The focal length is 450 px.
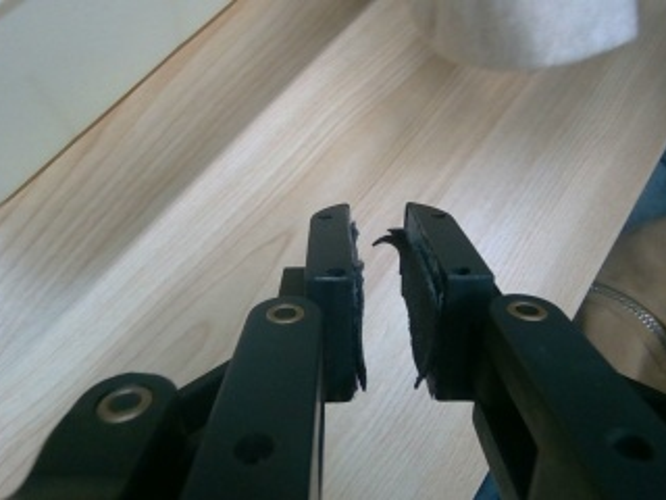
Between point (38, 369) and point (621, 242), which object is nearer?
point (38, 369)

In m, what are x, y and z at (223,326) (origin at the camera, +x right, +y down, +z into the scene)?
(-0.042, 0.029, 0.175)

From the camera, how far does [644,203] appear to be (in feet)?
0.954

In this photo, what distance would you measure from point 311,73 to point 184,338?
12.8 centimetres

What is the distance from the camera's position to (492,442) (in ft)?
0.241

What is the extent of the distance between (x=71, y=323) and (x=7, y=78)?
0.275 ft

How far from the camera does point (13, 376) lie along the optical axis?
158mm

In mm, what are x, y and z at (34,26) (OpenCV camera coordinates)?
(-79, -59, 121)

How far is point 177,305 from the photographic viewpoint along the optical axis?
17.4 cm

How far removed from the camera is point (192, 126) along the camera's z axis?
19.1cm

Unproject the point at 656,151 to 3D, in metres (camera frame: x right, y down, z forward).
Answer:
(0.175, -0.054, 0.238)

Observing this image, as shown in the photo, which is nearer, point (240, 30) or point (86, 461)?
point (86, 461)

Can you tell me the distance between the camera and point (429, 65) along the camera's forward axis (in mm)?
222

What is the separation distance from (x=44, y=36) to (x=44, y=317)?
9.4cm

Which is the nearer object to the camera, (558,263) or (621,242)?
(558,263)

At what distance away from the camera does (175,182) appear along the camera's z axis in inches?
7.25

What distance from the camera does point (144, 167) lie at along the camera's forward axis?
0.183 metres

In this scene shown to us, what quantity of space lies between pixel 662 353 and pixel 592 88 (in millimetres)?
145

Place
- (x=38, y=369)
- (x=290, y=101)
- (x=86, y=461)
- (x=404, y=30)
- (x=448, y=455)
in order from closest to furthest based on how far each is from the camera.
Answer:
1. (x=86, y=461)
2. (x=38, y=369)
3. (x=448, y=455)
4. (x=290, y=101)
5. (x=404, y=30)

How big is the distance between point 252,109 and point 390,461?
0.157m

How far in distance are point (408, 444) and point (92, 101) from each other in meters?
0.178

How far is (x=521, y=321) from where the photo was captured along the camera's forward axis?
0.230 feet

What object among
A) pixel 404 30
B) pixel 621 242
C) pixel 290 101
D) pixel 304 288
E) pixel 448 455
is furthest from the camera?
pixel 621 242
